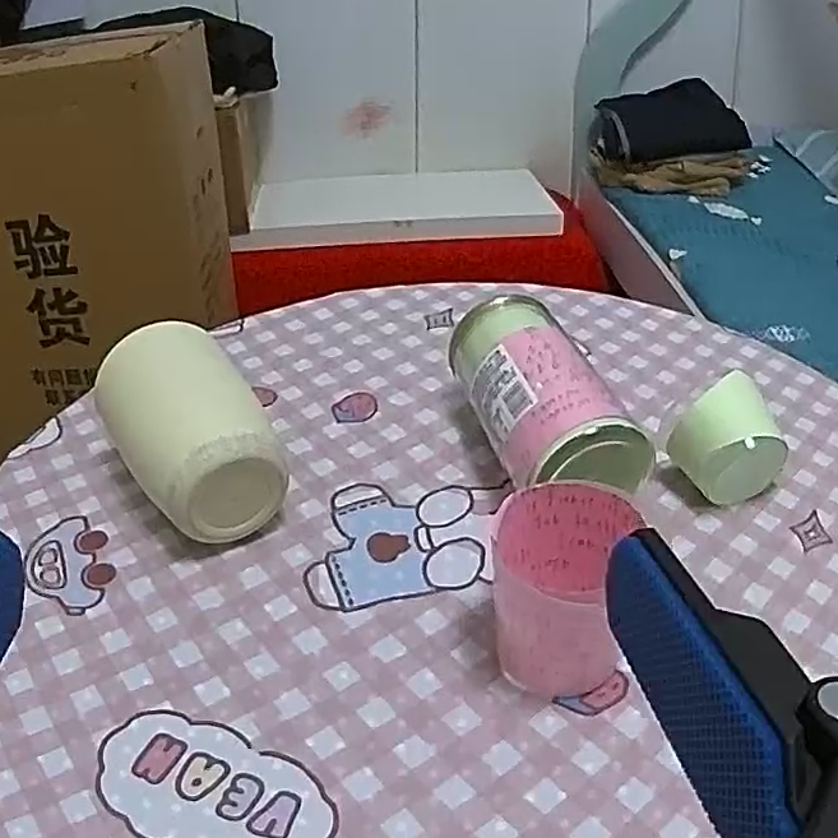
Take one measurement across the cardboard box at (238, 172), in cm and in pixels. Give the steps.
Physical size: about 27.6 cm
Endpoints: (231, 96), (245, 233)
Size in pixels = sqrt((245 - 231)^2 + (233 - 96)^2) = 138 px
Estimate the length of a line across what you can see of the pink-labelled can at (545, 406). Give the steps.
Physical size: about 6.3 cm
Endpoints: (494, 448), (594, 368)
Size in pixels = sqrt((594 - 494)^2 + (448 - 368)^2) = 128 px
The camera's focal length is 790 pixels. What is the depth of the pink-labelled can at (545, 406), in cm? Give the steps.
Distance from the camera = focal length * physical size / size in pixels = 790 * 6.3 / 128 = 38.9 cm
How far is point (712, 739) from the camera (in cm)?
7.1
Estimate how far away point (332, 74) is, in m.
1.712
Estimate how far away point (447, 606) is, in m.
0.334
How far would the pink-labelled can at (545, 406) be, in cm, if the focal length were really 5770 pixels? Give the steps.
Distance from the camera = focal length * physical size / size in pixels = 5770 * 6.3 / 128 = 284.0 cm
